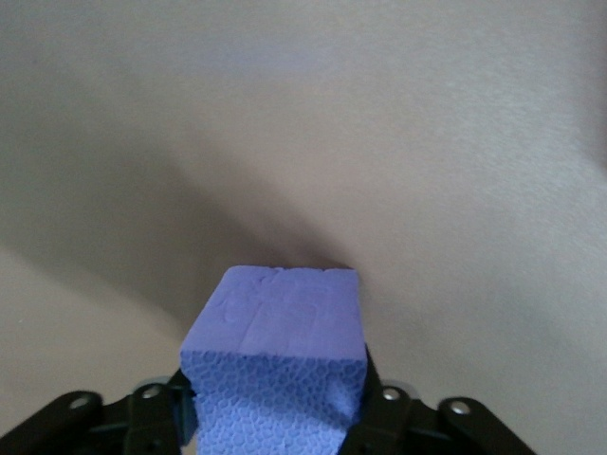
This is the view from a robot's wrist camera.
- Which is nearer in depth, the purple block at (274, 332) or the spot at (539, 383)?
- the purple block at (274, 332)
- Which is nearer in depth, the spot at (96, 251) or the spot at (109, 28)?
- the spot at (109, 28)
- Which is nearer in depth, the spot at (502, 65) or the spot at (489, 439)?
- the spot at (489, 439)
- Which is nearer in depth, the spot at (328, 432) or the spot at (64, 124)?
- the spot at (328, 432)
